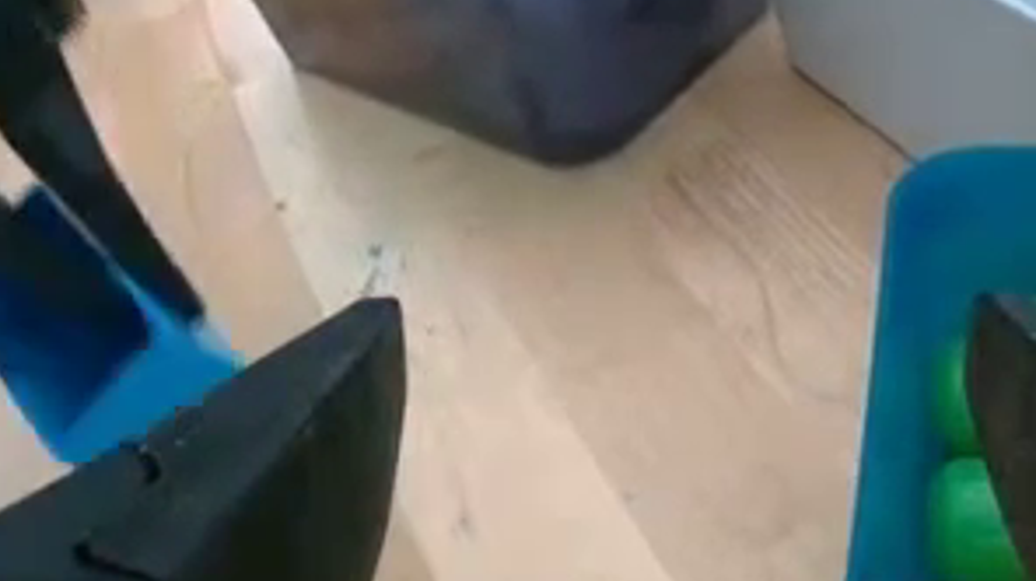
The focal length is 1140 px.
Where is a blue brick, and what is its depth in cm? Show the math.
Position in the image: (68, 334)
Edge pixels: (12, 400), (136, 276)
Span in the image = sqrt((136 - 12)^2 + (400 - 276)^2) = 175 px
Actual span: about 3.6 cm
Distance = focal length * actual span / span in the image = 1140 * 3.6 / 175 = 23.5 cm
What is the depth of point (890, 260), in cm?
21.8
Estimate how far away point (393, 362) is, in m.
0.098
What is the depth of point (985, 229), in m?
0.240
